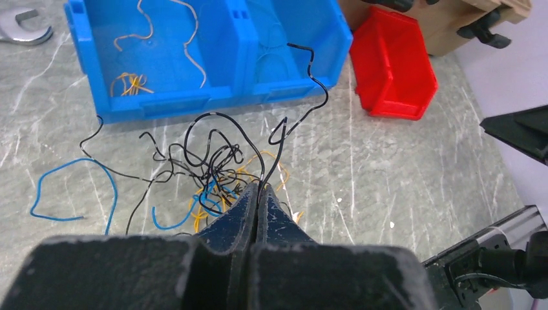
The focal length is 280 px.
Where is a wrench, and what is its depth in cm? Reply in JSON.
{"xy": [16, 35], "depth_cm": 29.0}
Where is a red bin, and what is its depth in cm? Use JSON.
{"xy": [381, 48], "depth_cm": 44.6}
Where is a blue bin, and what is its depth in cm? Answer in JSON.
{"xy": [311, 22], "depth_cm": 40.6}
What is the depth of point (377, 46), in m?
0.456
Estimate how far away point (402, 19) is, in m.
0.499
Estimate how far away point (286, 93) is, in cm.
38.0
